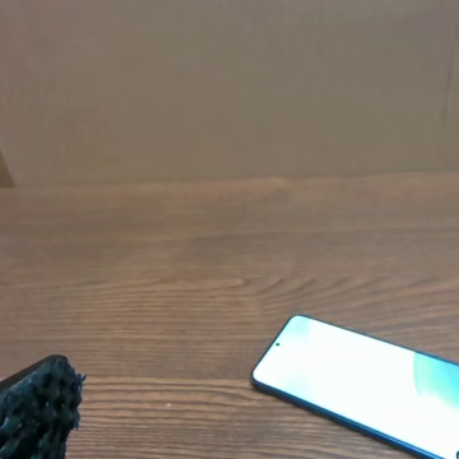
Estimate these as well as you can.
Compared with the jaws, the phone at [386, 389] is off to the right.
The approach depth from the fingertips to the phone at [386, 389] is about 13.1 cm.
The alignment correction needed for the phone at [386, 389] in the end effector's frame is 7.4 cm to the right and 14.5 cm down.
